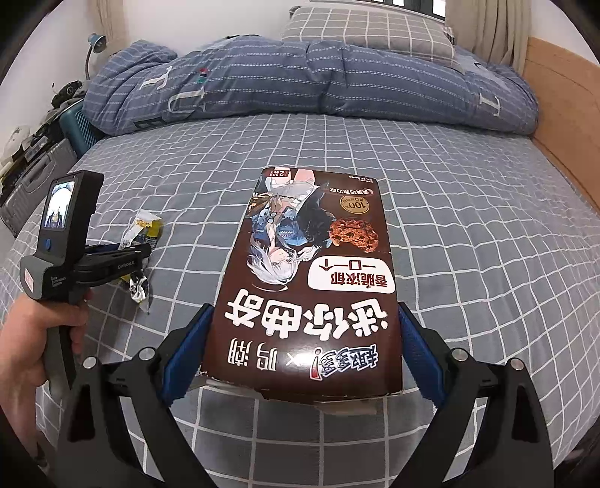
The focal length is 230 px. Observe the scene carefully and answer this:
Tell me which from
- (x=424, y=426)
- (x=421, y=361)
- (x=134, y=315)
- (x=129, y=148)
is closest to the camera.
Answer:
(x=421, y=361)

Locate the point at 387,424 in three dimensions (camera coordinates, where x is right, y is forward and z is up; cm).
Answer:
(6.3, 13.0, -13.9)

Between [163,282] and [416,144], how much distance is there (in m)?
0.554

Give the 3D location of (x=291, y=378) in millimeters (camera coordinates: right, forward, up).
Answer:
(-6, 86, -57)

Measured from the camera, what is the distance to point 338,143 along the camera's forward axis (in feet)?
1.488

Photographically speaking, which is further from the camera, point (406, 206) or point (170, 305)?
point (406, 206)

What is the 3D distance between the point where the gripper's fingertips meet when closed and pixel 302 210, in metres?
0.060

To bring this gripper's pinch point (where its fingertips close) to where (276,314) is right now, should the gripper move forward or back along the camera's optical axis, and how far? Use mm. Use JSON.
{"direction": "back", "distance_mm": 25}

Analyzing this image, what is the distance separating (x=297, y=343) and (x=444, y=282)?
0.631 feet

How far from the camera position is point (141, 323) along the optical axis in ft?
0.610

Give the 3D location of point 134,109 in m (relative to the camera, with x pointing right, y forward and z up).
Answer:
(-0.617, 0.556, 0.489)

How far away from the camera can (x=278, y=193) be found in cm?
15.5

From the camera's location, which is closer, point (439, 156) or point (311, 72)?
point (439, 156)

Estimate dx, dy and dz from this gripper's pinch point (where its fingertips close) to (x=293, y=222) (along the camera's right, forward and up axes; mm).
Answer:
(-8, 9, 50)

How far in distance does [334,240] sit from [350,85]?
1.849 feet

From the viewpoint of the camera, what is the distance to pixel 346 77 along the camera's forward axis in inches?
19.13

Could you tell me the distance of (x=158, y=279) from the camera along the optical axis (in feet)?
0.729

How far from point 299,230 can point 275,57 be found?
58.6 centimetres

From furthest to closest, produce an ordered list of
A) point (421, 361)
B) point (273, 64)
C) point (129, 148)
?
point (129, 148) → point (273, 64) → point (421, 361)

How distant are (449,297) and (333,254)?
0.531 feet

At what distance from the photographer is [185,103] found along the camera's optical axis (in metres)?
0.549

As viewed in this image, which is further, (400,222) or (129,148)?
(129,148)

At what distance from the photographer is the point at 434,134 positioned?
0.518 meters

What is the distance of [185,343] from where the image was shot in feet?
0.251

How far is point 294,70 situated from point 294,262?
576 mm

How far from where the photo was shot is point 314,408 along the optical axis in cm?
14.3

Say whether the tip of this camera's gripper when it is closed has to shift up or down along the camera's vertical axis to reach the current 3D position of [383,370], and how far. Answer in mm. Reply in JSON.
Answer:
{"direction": "down", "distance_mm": 19}
